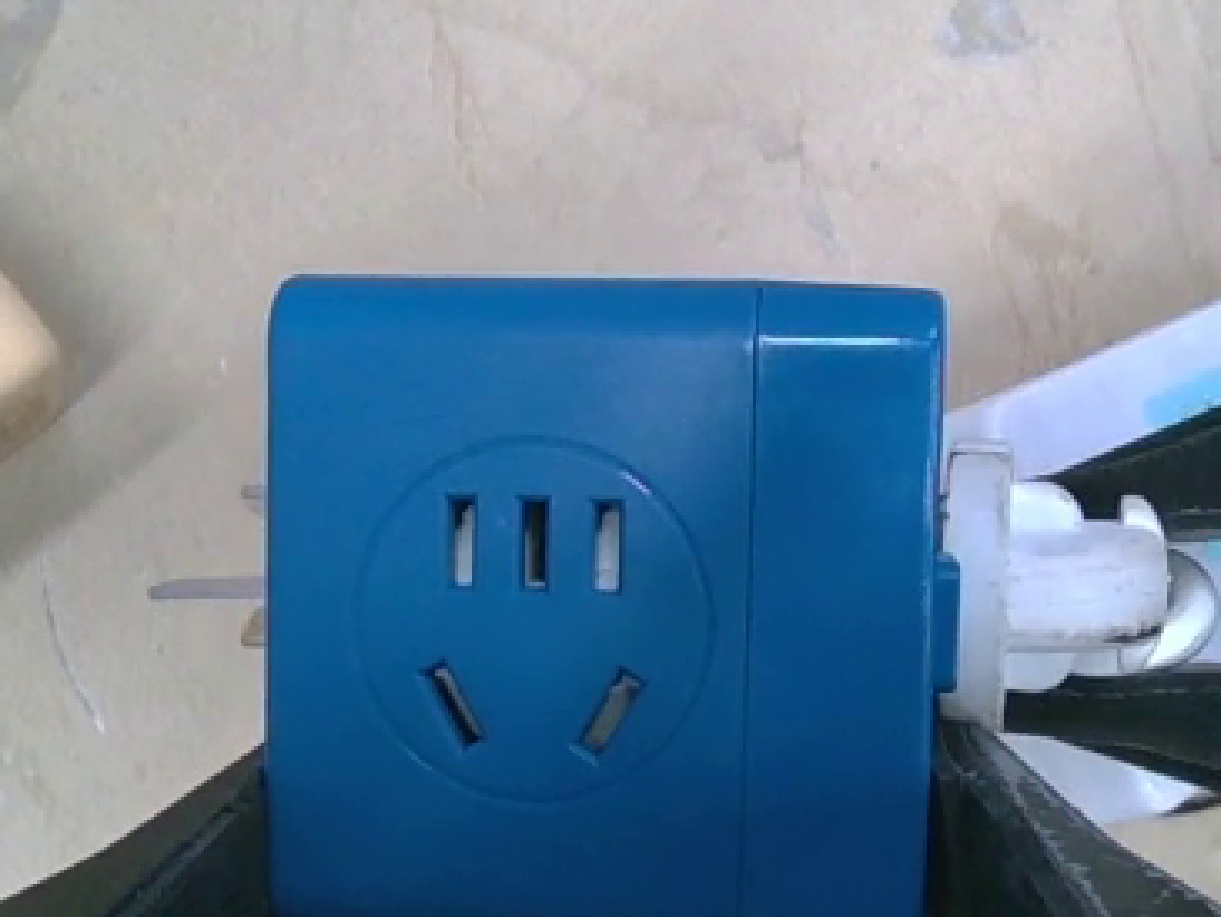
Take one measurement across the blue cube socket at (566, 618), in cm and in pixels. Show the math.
Physical size ≈ 5.8 cm
Edge pixels: (273, 615), (946, 622)
Size in pixels = √((946 − 273)² + (622 − 615)²) = 673 px
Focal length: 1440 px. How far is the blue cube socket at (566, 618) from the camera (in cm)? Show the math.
Distance = focal length × physical size ÷ size in pixels = 1440 × 5.8 ÷ 673 = 12.4 cm
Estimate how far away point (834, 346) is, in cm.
11.8
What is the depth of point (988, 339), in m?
0.384
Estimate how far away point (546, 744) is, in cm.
12.1
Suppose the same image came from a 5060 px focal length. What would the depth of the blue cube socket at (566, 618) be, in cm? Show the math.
Distance = focal length × physical size ÷ size in pixels = 5060 × 5.8 ÷ 673 = 43.6 cm
